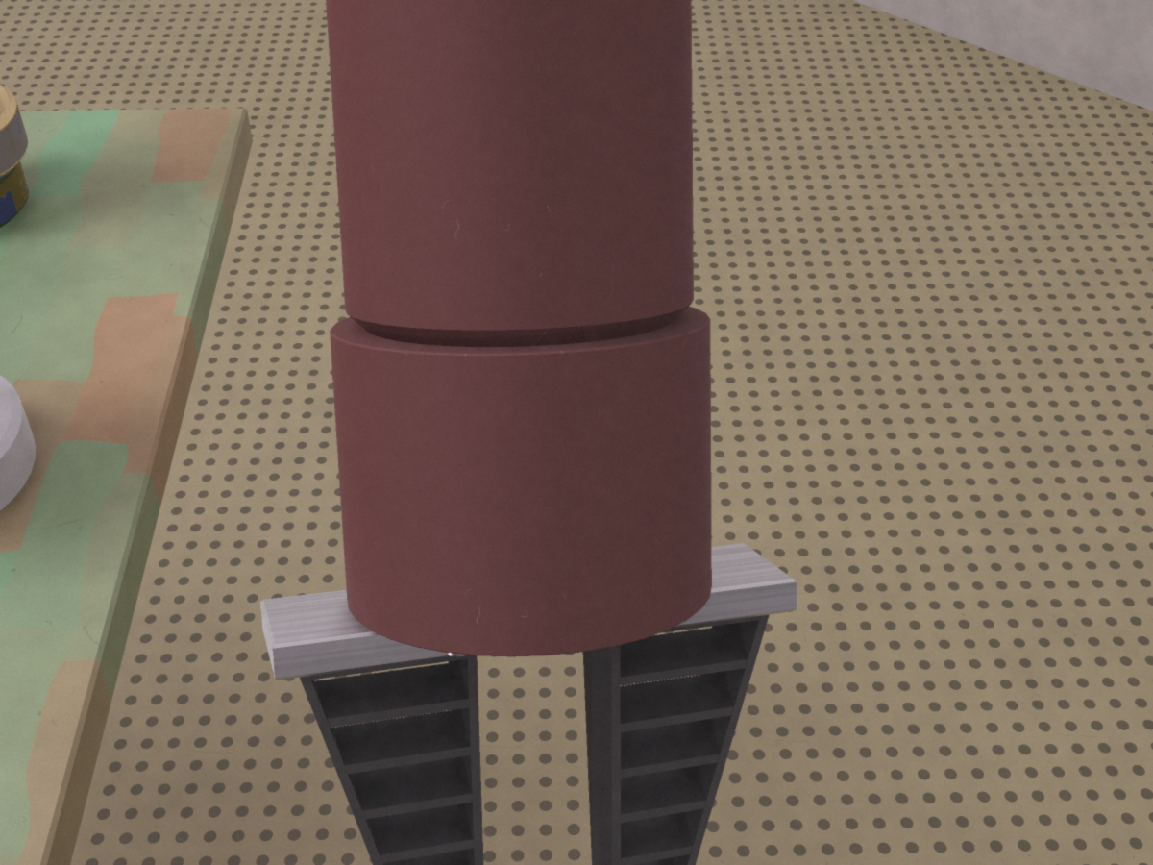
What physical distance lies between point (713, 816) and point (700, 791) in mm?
1347

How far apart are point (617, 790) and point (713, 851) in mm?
1337

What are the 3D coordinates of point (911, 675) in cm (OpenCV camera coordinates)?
(38.8, 28.1, 169.3)

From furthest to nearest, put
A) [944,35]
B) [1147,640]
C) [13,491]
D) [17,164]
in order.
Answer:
1. [944,35]
2. [1147,640]
3. [17,164]
4. [13,491]

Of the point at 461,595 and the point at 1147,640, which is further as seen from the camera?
the point at 1147,640

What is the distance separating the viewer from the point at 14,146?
89.0cm

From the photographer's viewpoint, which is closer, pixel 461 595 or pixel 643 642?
pixel 461 595

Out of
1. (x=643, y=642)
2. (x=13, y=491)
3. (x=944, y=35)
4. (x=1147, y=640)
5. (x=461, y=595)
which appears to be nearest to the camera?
(x=461, y=595)

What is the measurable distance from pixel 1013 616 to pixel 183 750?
0.979 m

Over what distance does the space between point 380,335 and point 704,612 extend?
0.072 metres

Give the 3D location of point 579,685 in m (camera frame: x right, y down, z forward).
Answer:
(0.004, 0.292, 1.682)

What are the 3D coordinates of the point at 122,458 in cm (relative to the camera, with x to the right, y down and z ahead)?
(-23.8, 1.4, 76.6)

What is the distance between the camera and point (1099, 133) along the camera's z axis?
8.284ft

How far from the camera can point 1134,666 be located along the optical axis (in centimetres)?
170.1

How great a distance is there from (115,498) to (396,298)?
57.2 centimetres

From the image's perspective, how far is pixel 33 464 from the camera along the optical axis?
29.79 inches

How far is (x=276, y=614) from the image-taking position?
0.240 m

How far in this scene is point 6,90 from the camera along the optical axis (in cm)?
90.0

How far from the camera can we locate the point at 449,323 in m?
0.212

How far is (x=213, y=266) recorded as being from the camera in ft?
2.988

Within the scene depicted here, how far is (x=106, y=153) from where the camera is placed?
97.5cm

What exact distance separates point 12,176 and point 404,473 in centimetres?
77.8
